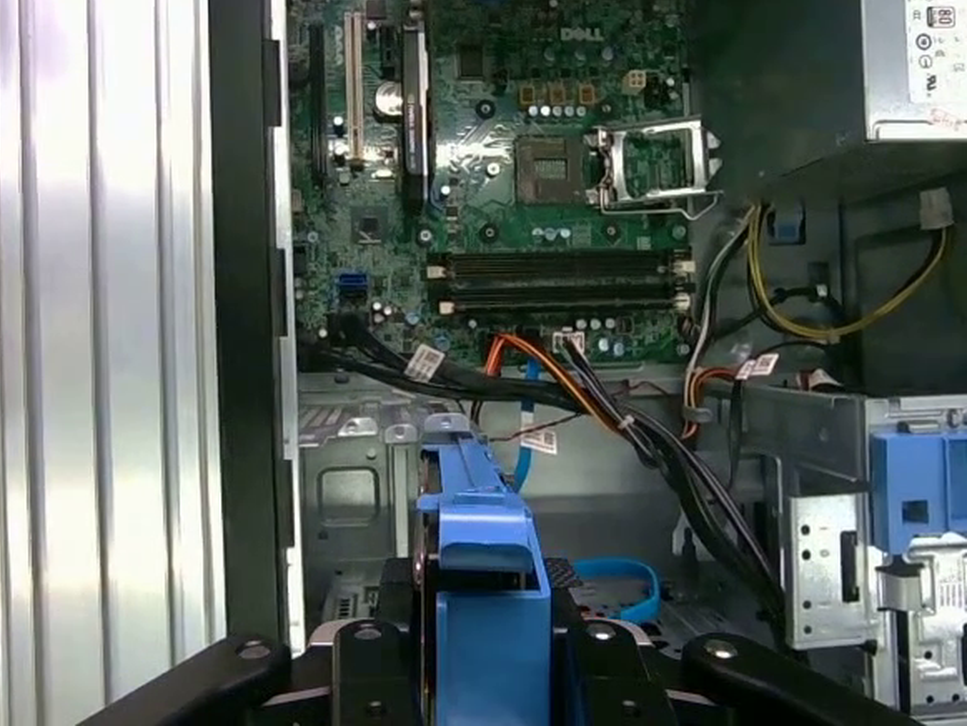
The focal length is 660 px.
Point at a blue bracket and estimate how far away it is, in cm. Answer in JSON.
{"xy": [491, 633], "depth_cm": 11.9}
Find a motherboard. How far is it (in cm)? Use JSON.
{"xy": [461, 94], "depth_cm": 40.1}
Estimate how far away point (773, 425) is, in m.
0.327
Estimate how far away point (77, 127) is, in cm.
40.0
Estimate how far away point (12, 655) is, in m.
0.393
